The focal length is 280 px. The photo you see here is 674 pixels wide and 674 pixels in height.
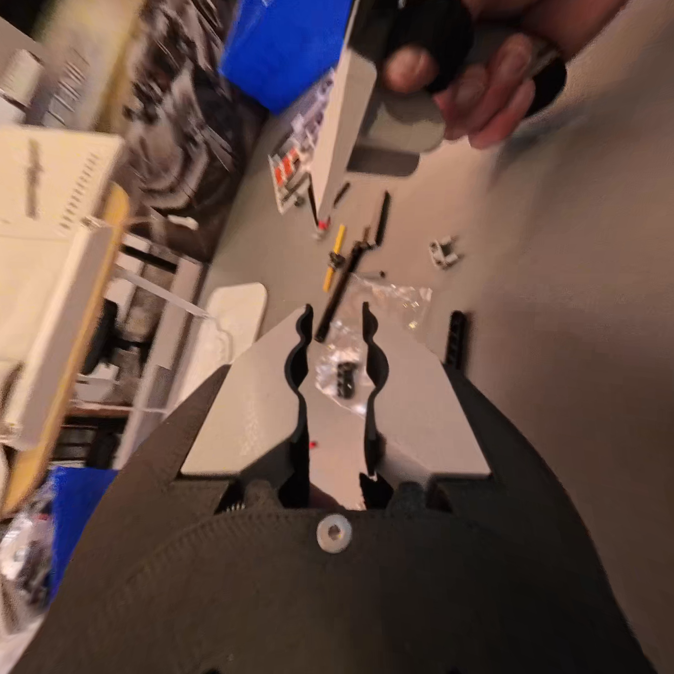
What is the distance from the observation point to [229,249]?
483 millimetres

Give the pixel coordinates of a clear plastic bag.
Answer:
(386, 302)

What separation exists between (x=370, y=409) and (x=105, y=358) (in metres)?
2.782

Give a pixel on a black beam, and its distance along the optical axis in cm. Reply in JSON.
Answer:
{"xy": [456, 339], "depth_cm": 18.4}

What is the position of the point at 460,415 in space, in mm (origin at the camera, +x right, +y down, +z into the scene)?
(33, 21, 76)

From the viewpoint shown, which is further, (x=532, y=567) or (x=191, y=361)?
(x=191, y=361)

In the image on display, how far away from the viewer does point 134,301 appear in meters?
3.705

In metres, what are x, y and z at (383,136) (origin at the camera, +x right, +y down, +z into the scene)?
(0.022, -0.095, 0.134)

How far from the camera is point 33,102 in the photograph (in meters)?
0.341

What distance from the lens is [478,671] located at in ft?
0.119

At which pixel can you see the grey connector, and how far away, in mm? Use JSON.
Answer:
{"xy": [443, 251], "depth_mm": 212}

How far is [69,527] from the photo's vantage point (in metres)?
0.362

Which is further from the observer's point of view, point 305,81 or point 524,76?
point 305,81

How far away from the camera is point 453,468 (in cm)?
6.4

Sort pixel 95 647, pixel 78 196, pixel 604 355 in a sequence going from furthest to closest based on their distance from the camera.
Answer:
pixel 78 196 > pixel 604 355 > pixel 95 647

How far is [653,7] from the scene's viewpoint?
16.3 cm

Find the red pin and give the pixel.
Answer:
[323,224]

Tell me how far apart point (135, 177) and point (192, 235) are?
105mm

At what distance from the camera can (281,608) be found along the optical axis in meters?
0.041

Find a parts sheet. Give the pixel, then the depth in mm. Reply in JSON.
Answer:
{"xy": [295, 160], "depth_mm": 407}

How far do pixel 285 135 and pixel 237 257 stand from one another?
0.209 m

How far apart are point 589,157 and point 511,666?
0.232 metres
